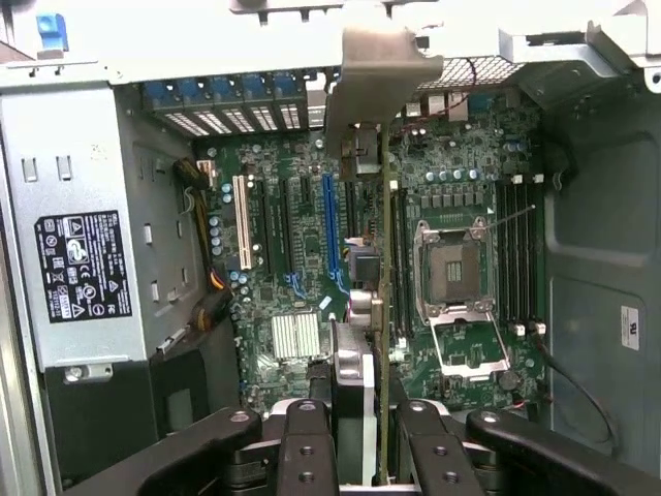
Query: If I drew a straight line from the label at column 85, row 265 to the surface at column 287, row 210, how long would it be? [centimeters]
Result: Measured in 3D, the distance from the label at column 85, row 265 to the surface at column 287, row 210 is 18.0cm.
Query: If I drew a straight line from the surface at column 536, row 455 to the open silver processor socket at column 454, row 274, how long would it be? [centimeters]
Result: Measured in 3D, the distance from the surface at column 536, row 455 to the open silver processor socket at column 454, row 274 is 31.7cm.
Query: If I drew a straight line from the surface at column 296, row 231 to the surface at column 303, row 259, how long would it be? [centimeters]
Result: Measured in 3D, the distance from the surface at column 296, row 231 to the surface at column 303, row 259 is 2.7cm.
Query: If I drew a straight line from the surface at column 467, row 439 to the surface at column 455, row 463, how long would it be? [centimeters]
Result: Measured in 3D, the distance from the surface at column 467, row 439 to the surface at column 455, row 463 is 2.4cm.
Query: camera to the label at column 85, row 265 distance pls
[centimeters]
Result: The camera sees the label at column 85, row 265 at a depth of 24.1cm.
